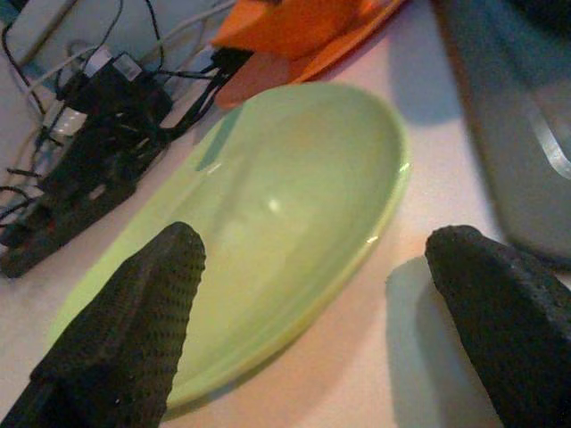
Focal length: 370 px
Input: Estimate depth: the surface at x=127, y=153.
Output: 41.8 centimetres
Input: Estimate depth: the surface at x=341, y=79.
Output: 24.9 centimetres
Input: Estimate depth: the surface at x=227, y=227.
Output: 20.1 centimetres
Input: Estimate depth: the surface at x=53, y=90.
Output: 57.7 centimetres
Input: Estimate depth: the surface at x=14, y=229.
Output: 43.6 centimetres
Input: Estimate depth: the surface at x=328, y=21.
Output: 27.8 centimetres
